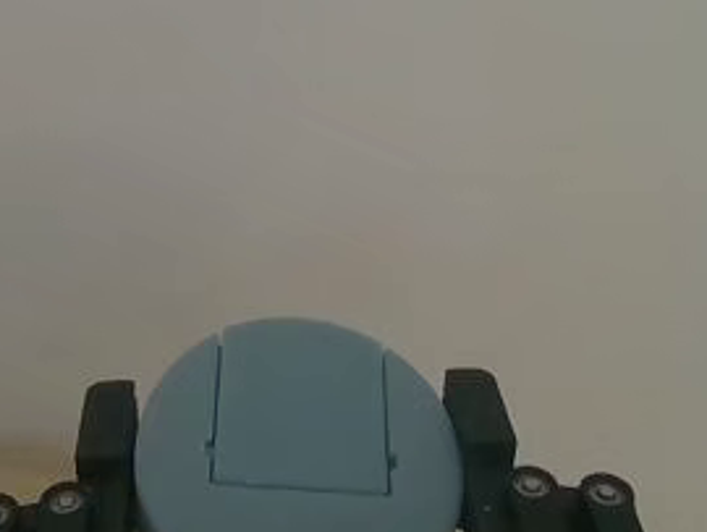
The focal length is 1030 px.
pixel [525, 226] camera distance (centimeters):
21.9
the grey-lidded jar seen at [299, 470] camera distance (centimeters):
15.1
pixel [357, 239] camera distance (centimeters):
21.7
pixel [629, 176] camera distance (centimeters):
21.3
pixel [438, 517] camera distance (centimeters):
15.1
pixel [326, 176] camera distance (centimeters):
20.6
